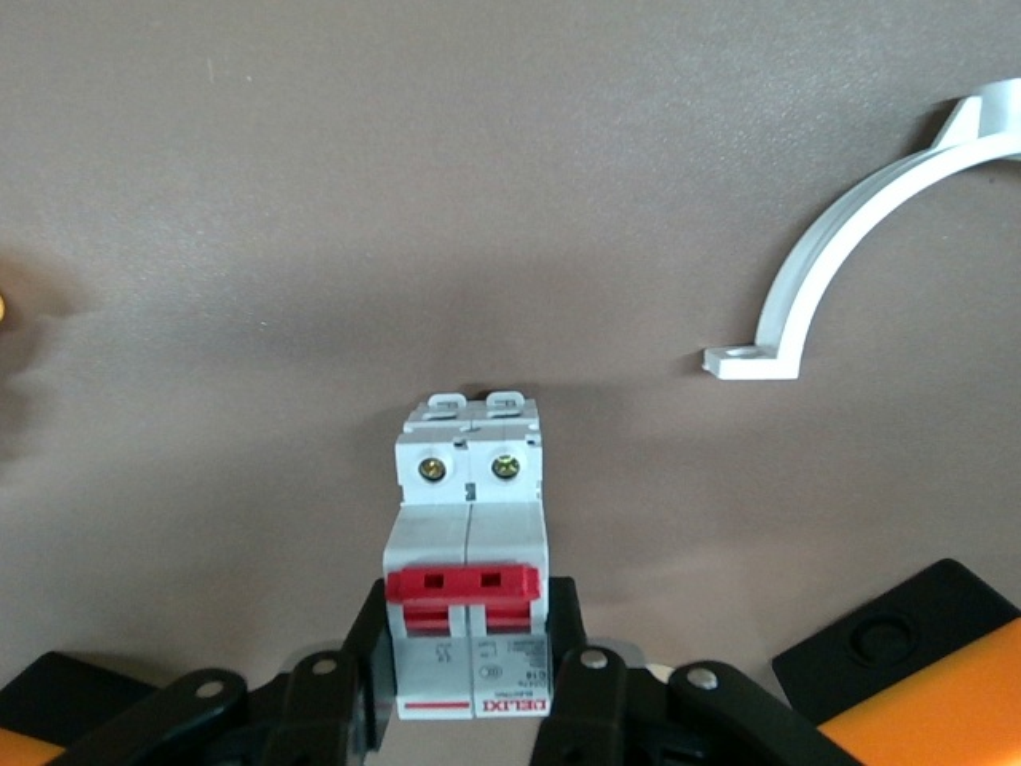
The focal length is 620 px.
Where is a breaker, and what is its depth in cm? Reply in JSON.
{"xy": [466, 559], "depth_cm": 13.4}
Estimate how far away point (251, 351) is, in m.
0.196
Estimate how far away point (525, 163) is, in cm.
17.6
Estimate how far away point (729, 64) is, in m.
0.167
